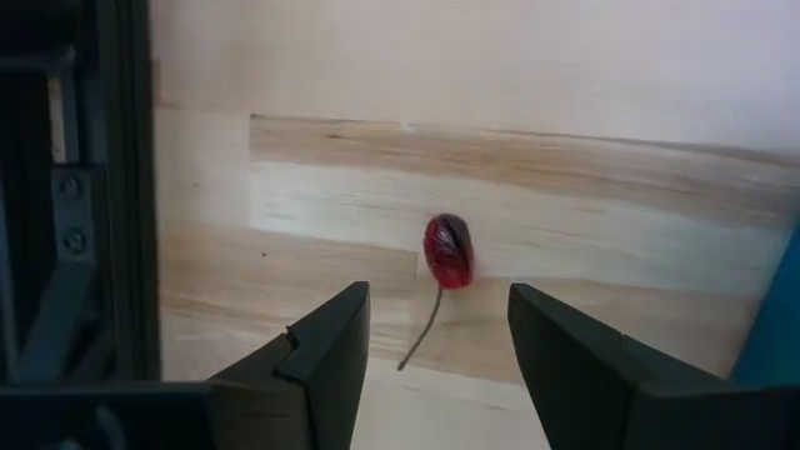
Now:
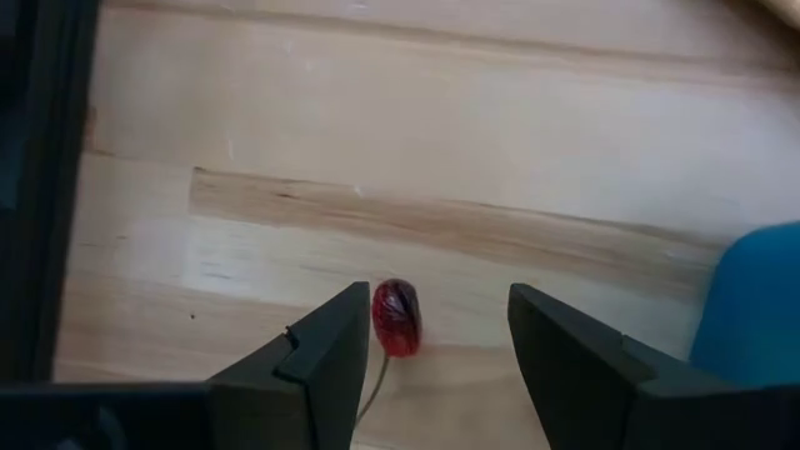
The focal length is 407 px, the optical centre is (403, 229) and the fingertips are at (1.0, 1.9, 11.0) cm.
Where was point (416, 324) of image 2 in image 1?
[468, 258]
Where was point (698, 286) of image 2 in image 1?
[785, 213]
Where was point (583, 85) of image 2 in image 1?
out of view
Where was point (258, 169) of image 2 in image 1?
[309, 111]
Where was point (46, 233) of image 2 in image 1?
[135, 184]
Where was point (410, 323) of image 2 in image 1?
[461, 257]
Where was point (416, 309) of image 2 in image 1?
[468, 243]
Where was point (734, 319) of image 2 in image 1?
out of view
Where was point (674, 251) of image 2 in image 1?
[760, 176]
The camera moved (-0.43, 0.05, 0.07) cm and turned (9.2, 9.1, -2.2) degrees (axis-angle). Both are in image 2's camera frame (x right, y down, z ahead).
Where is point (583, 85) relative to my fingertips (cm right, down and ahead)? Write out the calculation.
Same point in image 1: out of view, so can't triangulate
Depth by eye ≈ 13.4 cm
Right of the camera = (x - centre x) × depth / focal length = (583 - 403) × 13.4 / 407 = 5.9 cm
Down from the camera = (y - centre y) × depth / focal length = (85 - 229) × 13.4 / 407 = -4.7 cm
Offset = (right, down, depth) - fingertips = (5.9, -4.7, 13.4) - (1.0, 1.9, 11.0) = (4.9, -6.6, 2.4) cm
Between the fingers? no
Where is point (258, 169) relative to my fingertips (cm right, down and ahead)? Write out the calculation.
Same point in image 1: (309, 111)
Lens distortion: small
Corrected for the turn = (309, 111) rotated by (-9.2, -9.1, 2.2) degrees = (246, 171)
Disparity in x = 246 - 258 = -12 px
Pixels from centre = 246 - 403 = -157 px
Depth = (focal length × move right - pixels from centre × move ahead) / disparity = (407 × (-0.43) - (-157) × 0.07) / (-12) = (-175.01 - (-10.99)) / (-12) = -164.02 / (-12) = 13.7 cm
Right of the camera = (x - centre x) × depth / focal length = (258 - 403) × 13.7 / 407 = -4.9 cm
Down from the camera = (y - centre y) × depth / focal length = (169 - 229) × 13.7 / 407 = -2.0 cm
Offset = (right, down, depth) - fingertips = (-4.9, -2.0, 13.7) - (1.0, 1.9, 11.0) = (-5.9, -3.9, 2.7) cm
Between the fingers? no
